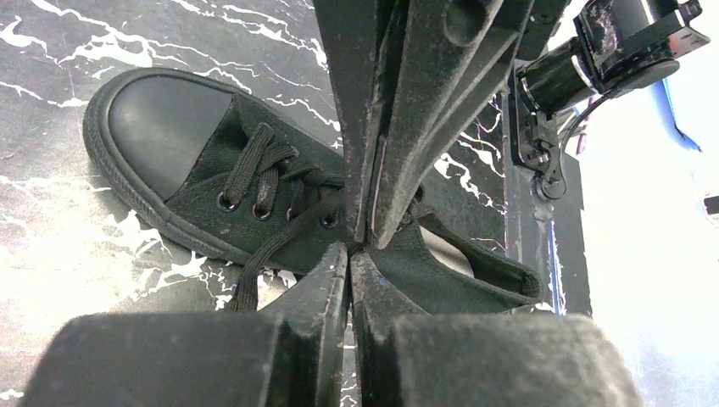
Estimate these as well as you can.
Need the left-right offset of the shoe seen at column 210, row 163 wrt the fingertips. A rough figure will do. 6 centimetres left
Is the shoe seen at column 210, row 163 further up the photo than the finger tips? yes
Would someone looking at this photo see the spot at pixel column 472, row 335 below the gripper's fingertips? yes
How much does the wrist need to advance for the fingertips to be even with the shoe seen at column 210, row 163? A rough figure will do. around 4 centimetres
